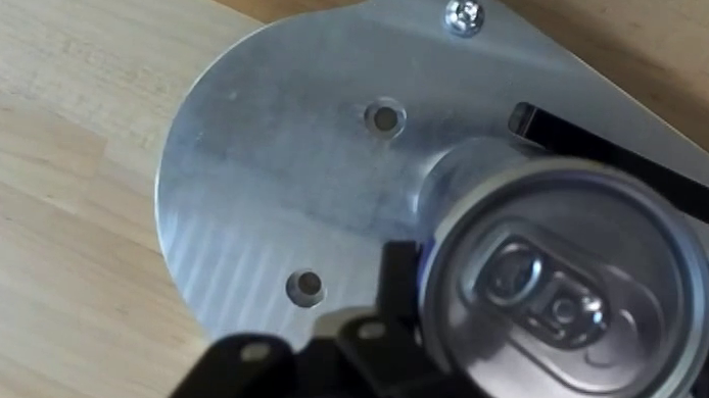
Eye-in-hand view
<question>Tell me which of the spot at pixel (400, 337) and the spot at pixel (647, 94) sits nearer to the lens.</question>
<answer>spot at pixel (400, 337)</answer>
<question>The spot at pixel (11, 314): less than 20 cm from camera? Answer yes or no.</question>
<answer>no</answer>
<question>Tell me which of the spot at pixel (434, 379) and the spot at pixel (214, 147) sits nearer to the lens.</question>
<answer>spot at pixel (434, 379)</answer>
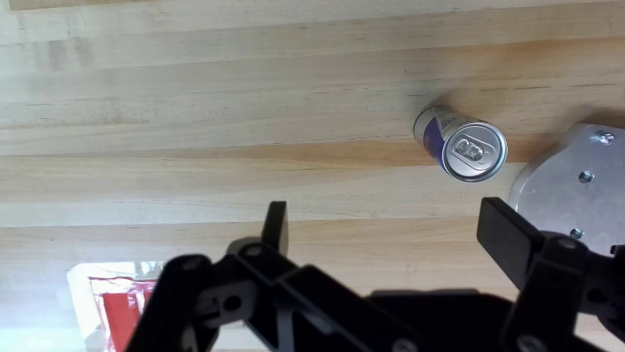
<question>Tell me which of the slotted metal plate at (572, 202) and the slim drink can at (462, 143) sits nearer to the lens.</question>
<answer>slim drink can</answer>
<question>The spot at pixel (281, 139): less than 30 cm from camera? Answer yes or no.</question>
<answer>no</answer>
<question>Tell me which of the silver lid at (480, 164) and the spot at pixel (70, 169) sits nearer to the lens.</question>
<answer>silver lid at (480, 164)</answer>
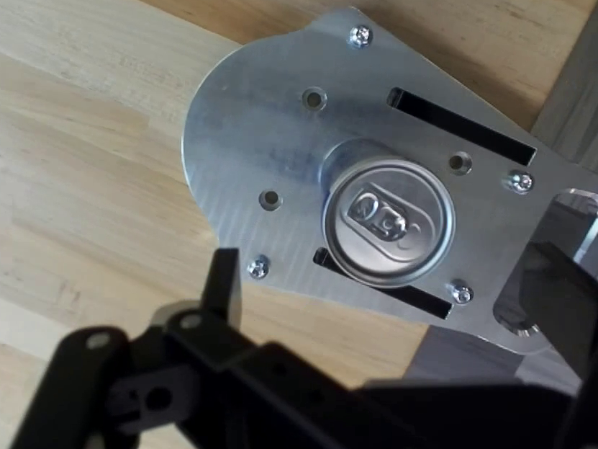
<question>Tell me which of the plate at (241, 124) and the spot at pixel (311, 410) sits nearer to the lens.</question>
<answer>spot at pixel (311, 410)</answer>
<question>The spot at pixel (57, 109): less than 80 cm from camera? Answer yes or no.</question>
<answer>yes</answer>
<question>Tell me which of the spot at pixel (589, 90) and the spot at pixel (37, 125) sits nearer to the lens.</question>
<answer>spot at pixel (37, 125)</answer>
